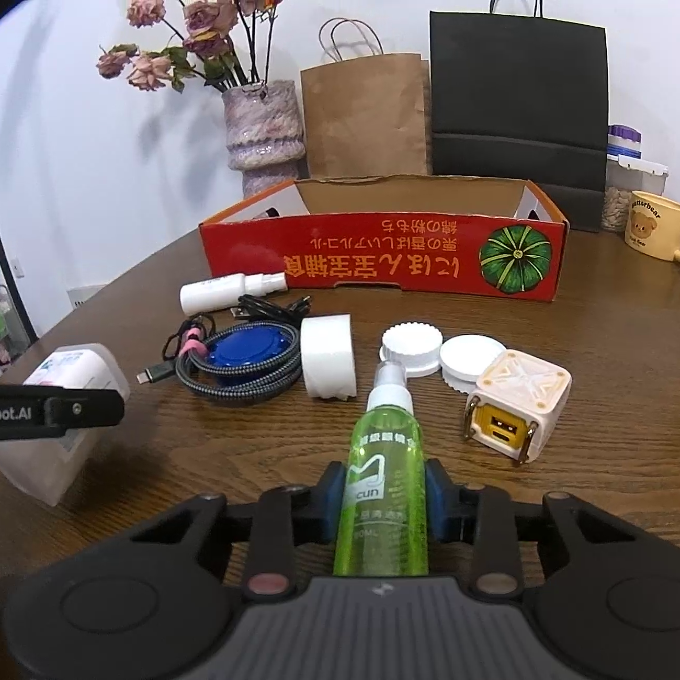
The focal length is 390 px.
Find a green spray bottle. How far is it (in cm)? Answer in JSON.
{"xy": [382, 536], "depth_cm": 10.2}
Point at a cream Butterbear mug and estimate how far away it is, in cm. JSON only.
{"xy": [658, 230], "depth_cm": 39.4}
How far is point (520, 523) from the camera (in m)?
0.086
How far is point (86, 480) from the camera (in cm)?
17.3
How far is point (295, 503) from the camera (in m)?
0.092
